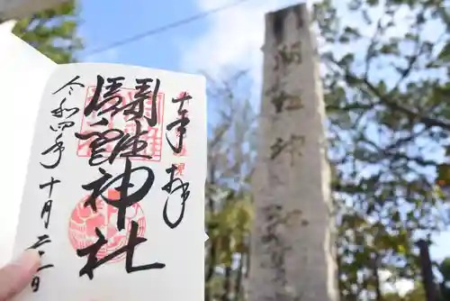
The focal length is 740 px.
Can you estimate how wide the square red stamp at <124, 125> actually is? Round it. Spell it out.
five centimetres

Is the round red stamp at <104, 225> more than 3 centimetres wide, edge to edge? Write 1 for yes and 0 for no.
1

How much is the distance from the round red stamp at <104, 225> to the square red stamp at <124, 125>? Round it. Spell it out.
seven centimetres

